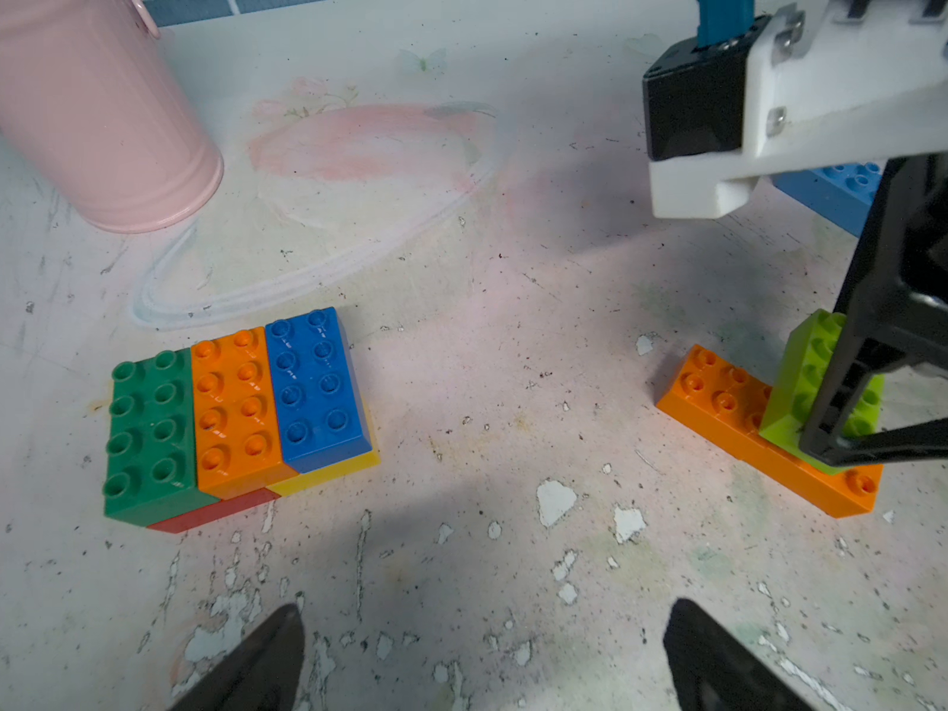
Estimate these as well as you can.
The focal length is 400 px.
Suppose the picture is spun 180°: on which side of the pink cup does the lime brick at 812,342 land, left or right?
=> Left.
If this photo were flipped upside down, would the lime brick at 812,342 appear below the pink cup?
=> No.
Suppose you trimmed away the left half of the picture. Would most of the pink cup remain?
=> No.
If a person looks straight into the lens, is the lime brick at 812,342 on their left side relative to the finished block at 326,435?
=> Yes.
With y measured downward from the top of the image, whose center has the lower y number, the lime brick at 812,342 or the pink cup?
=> The pink cup.
